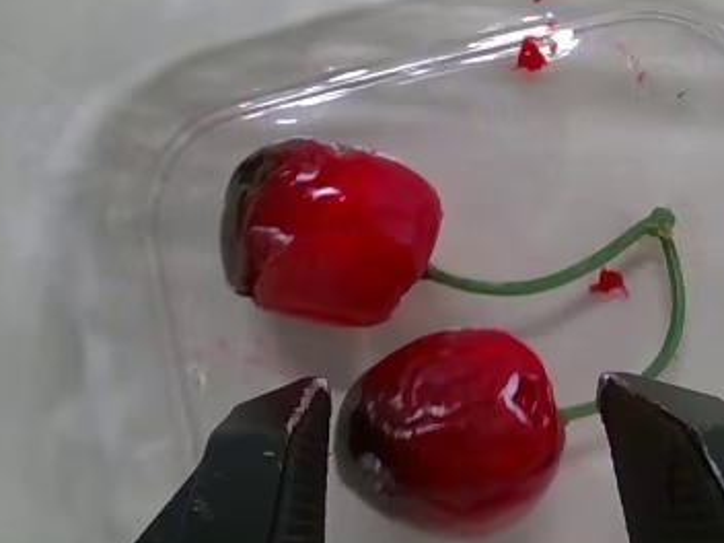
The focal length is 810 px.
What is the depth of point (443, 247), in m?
0.129
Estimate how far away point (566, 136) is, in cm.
12.9
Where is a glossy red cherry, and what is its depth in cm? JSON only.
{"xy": [328, 227], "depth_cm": 10.6}
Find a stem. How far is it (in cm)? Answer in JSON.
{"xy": [657, 223], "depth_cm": 12.7}
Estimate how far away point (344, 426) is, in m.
0.122
